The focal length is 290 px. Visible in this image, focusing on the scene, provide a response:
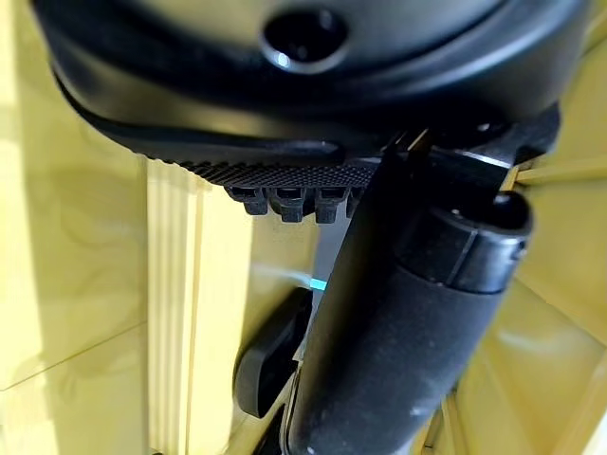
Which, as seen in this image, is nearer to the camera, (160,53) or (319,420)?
(160,53)

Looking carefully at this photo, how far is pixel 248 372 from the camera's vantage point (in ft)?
1.35

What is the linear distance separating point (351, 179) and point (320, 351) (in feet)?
0.19

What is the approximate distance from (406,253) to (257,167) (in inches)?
2.04

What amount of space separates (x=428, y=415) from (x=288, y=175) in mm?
86

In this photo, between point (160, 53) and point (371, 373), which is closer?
point (160, 53)

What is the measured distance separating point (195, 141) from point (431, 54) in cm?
5.4

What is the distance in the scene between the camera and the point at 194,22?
0.163 ft

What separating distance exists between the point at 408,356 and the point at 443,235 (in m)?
0.04

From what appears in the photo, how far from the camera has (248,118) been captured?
62mm

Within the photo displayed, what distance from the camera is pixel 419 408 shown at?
0.09 m

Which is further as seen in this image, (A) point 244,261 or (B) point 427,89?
(A) point 244,261

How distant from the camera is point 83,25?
0.153 feet

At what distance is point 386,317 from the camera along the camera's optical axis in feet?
0.25

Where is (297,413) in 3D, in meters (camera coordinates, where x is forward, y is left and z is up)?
(0.100, 0.007, -0.060)

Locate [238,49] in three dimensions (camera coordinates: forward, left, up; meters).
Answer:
(0.053, 0.015, 0.035)

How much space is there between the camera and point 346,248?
8.1cm

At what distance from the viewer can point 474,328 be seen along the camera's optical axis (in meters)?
0.07

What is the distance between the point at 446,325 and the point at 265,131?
6.4 cm

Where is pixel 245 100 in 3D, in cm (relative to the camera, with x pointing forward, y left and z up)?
(5.9, 1.5, 2.9)

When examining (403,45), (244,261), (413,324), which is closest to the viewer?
(403,45)

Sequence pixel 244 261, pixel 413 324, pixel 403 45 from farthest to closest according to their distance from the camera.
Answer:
pixel 244 261
pixel 413 324
pixel 403 45

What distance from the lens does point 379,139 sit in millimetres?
63
